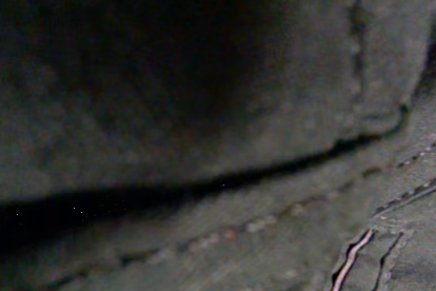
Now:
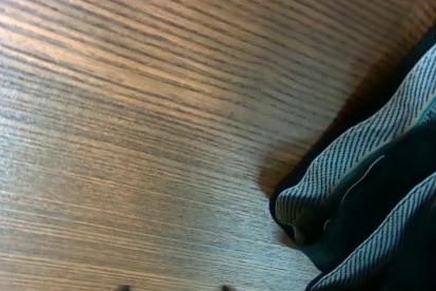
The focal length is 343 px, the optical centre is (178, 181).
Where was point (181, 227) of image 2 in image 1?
out of view
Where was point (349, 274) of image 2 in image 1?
out of view
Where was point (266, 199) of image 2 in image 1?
out of view
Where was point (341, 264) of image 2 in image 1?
out of view
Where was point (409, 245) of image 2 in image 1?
out of view
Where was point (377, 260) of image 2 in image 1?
out of view
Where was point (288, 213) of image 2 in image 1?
out of view
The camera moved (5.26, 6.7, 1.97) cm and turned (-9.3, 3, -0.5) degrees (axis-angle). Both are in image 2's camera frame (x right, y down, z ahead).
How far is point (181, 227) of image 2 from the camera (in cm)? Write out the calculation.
Same point in image 1: out of view, so can't triangulate
Depth by eye ≈ 15.4 cm
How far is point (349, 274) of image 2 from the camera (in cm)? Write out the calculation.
Same point in image 1: out of view, so can't triangulate
Depth by eye ≈ 15.6 cm
